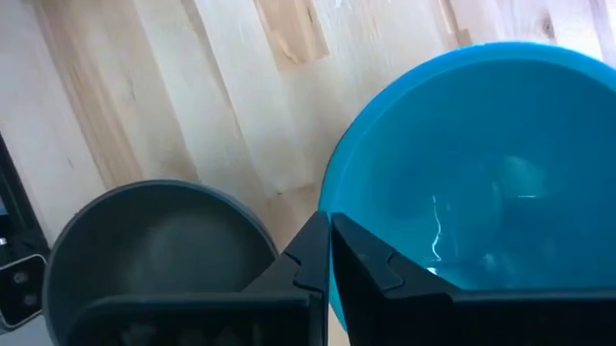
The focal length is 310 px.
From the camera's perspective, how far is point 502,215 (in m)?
0.169

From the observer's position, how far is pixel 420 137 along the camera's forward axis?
6.10 inches

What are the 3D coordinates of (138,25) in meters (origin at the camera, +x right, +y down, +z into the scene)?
(-0.135, -0.117, 0.247)

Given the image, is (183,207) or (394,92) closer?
(394,92)

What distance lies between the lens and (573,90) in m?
0.134

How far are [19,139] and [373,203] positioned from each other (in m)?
0.289

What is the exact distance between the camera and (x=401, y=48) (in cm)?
24.9

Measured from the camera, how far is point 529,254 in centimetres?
16.3

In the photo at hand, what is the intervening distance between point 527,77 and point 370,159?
7.6 cm

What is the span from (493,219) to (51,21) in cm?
34.7

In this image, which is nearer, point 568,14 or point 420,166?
point 420,166

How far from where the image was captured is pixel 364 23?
9.72 inches

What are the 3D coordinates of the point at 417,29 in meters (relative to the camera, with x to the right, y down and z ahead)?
(0.087, -0.114, 0.247)

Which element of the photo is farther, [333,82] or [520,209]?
[333,82]

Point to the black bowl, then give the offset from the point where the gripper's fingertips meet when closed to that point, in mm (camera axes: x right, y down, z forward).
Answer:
(154, 251), offset (-127, 42, 127)

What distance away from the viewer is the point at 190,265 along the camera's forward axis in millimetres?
241

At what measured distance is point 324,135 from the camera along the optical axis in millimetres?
254

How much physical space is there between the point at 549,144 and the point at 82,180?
12.71 inches
